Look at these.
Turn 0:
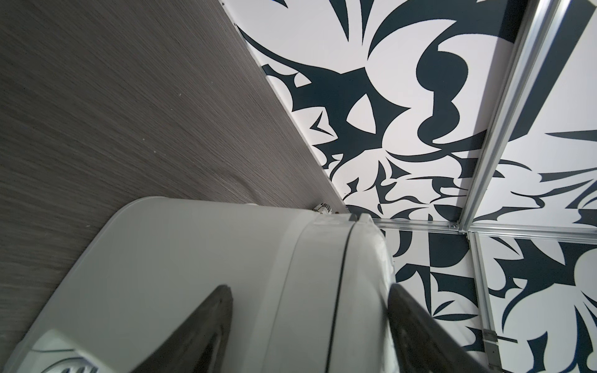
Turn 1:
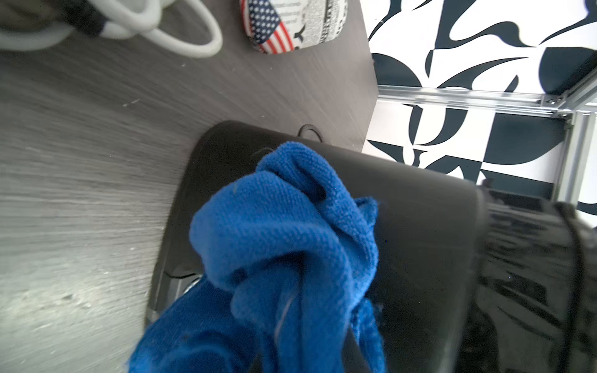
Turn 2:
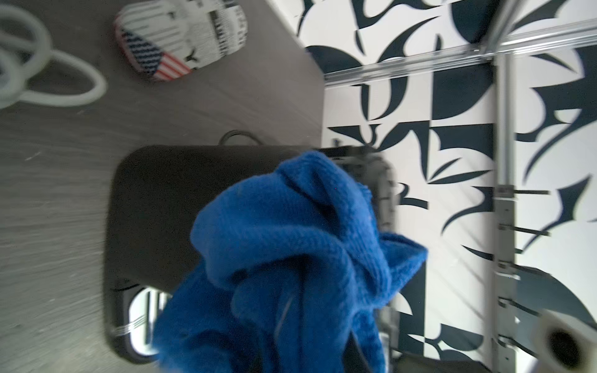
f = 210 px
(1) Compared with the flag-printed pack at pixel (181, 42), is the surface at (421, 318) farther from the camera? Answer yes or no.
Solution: Yes
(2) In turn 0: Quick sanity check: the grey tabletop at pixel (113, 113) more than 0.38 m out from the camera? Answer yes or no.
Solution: No
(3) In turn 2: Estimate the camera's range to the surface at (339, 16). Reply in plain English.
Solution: Depth: 0.469 m.
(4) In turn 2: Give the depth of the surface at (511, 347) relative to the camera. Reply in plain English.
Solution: Around 0.455 m.
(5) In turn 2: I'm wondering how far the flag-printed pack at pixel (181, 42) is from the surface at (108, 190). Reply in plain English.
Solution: Around 0.151 m.
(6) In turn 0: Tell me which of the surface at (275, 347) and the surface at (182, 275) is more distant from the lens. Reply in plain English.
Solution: The surface at (182, 275) is farther.
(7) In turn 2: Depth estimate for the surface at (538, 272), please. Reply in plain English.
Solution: Close to 0.442 m.
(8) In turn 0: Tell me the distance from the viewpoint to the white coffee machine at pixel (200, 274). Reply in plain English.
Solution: It's roughly 0.117 m from the lens.
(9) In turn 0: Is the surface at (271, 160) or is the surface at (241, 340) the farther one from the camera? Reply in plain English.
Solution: The surface at (271, 160) is more distant.
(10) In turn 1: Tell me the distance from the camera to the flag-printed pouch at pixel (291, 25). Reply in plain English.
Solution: Its depth is about 0.183 m.
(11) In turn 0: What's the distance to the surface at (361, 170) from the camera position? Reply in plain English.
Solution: 0.667 m from the camera.
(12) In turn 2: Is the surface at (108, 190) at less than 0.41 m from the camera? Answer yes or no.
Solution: Yes
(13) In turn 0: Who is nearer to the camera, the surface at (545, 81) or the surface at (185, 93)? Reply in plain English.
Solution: The nearer one is the surface at (185, 93).
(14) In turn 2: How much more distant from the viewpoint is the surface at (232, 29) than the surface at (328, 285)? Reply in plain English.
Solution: It's 0.207 m farther away.
